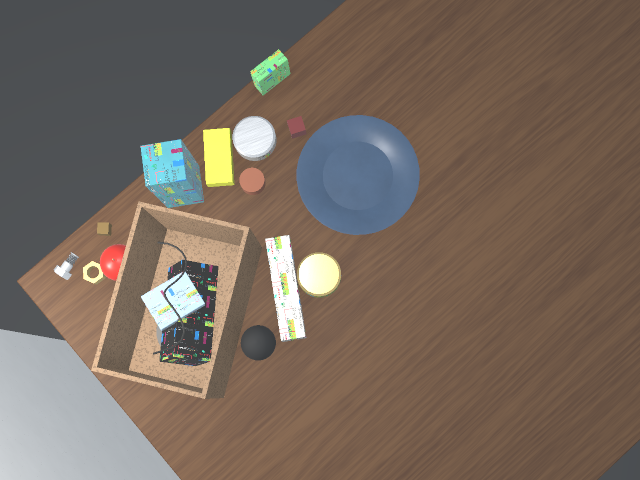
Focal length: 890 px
(1) please estimate depth for point (414,33)
Use a full sentence.
Solution: The distance from the camera to point (414,33) is 181 cm.
(2) Distance, point (414,33) to the cube located at (296,127)? Use a full sentence.
Solution: The 3D distance between point (414,33) and the cube located at (296,127) comes to 32 cm.
(3) What's the camera depth reading for the box located at (177,297)? Use a full sentence.
Solution: From the viewpoint of this photo, the box located at (177,297) is 159 cm away.
(4) What's the 3D distance the box located at (177,297) to the can located at (319,275)? Use a full sentence.
Solution: From the box located at (177,297) to the can located at (319,275) it is 28 cm.
(5) What's the depth of point (116,421) in this frame? Use a full sentence.
Solution: The z-distance from the camera to point (116,421) is 220 cm.
(6) Distance, point (608,18) to the nut located at (89,269)? Use a full sentence.
Solution: A string stretched from point (608,18) to the nut located at (89,269) would measure 116 cm.
(7) Find the depth of point (252,286). Use a full sentence.
Solution: As far as I can tell, point (252,286) is 174 cm from the camera.
(8) The cube located at (296,127) is less than 70 cm from camera, true? Answer yes or no.
Solution: No
